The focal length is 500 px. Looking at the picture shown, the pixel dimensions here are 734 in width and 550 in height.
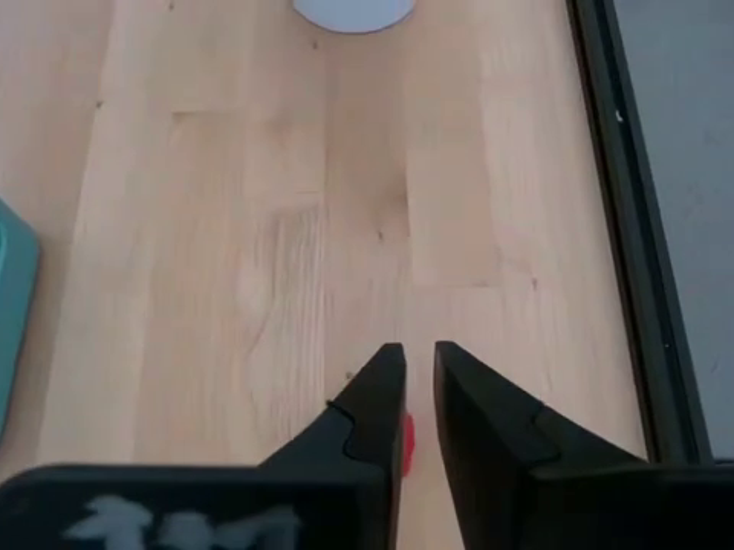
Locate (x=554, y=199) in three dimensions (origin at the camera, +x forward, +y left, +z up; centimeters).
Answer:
(28.3, -10.7, 4.3)

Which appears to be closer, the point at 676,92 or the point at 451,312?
the point at 451,312

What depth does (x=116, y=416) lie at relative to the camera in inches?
9.62

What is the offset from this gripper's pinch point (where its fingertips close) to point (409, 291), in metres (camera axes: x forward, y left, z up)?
(0.157, -0.012, 0.010)

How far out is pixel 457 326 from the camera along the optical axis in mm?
260

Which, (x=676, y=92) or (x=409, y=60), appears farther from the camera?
(x=676, y=92)

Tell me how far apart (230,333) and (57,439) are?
9.6 centimetres

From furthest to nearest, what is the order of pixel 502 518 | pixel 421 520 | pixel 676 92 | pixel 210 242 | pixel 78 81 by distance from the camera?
1. pixel 676 92
2. pixel 78 81
3. pixel 210 242
4. pixel 421 520
5. pixel 502 518

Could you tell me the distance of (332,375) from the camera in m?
0.251

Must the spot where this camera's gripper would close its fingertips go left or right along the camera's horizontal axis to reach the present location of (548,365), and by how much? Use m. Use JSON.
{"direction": "right", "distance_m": 0.082}

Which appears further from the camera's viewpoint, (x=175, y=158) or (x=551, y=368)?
(x=175, y=158)

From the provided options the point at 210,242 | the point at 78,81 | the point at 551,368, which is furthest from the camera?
the point at 78,81

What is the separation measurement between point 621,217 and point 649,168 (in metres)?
0.033

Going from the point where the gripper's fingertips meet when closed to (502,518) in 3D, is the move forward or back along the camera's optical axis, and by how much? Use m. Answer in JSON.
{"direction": "back", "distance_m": 0.044}

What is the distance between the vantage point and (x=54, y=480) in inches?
1.36

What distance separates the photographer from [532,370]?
252 mm

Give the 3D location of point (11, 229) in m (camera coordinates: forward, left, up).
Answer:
(0.237, 0.171, 0.022)

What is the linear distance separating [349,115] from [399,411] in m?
0.254

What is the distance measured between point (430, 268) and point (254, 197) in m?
0.107

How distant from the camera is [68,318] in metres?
0.259

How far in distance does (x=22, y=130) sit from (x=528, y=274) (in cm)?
30.7

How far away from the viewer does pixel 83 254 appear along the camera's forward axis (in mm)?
271

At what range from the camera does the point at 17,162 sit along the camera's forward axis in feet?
0.944

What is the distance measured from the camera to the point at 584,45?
30.5 cm

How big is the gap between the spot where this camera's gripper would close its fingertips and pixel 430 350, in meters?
0.149

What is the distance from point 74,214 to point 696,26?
169.4 centimetres

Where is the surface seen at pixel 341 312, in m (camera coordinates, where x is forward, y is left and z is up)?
(0.262, 0.013, -0.020)
